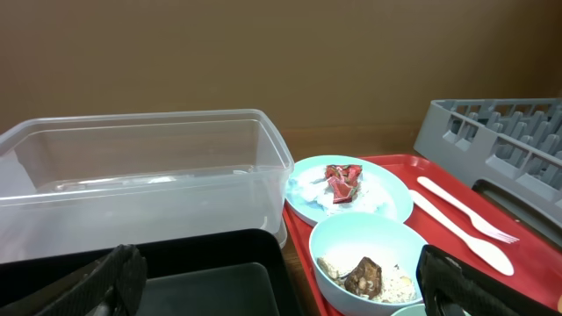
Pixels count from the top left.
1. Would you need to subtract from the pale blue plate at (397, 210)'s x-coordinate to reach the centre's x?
yes
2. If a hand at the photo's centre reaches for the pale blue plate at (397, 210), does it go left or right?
right
